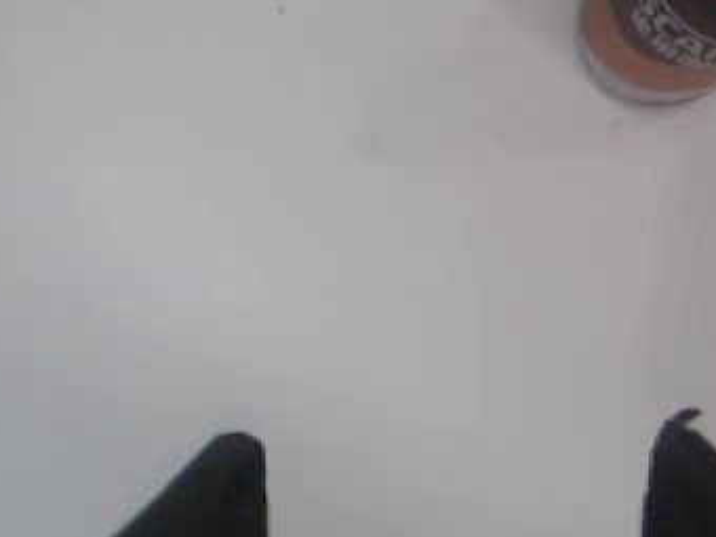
- Looking at this photo, what's the depth of the surface at [203, 38], in meters?
- 0.331 metres
- The surface at [306, 447] is how far from the camera, in meters?
- 0.321 metres
- How far off is the surface at [695, 15] from whoever took this picture, in meters?
- 0.273 metres
- Would the surface at [211, 154] be farther from the viewpoint than the surface at [702, 464]?
- yes
- From this vantage point, how far off is the surface at [451, 249], in meters?
- 0.333 metres
- is the camera less than 0.4 metres away from the surface at [356, 192]
- yes
